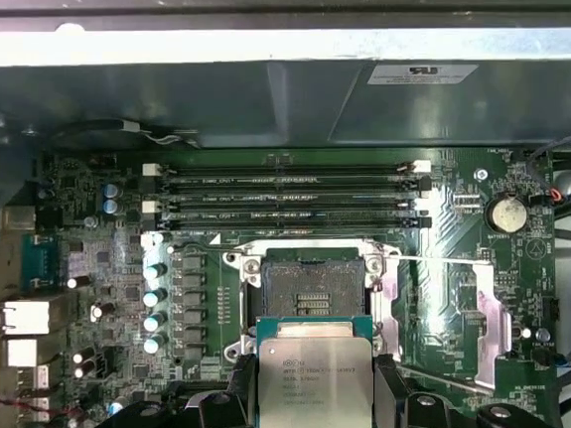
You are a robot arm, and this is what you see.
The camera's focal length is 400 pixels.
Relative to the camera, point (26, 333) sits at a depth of 0.204 metres.
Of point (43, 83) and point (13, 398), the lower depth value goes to point (43, 83).
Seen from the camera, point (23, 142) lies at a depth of 0.180 metres.
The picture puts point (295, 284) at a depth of 0.226 metres.
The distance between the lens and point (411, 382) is 0.222 metres.
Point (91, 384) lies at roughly 0.226 metres from the camera.
